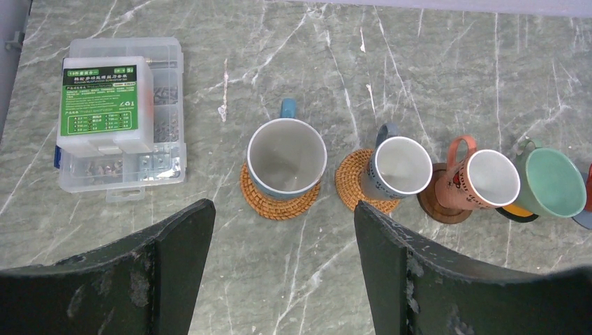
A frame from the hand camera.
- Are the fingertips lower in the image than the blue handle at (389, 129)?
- Yes
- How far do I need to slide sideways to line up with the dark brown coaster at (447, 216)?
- 21.9 cm right
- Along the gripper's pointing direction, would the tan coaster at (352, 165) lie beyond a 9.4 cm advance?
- Yes
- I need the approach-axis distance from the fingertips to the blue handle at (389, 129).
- About 19.5 cm
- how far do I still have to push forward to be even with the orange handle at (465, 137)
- About 19.6 cm
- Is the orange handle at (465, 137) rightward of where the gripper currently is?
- Yes
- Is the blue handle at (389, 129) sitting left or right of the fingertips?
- Right
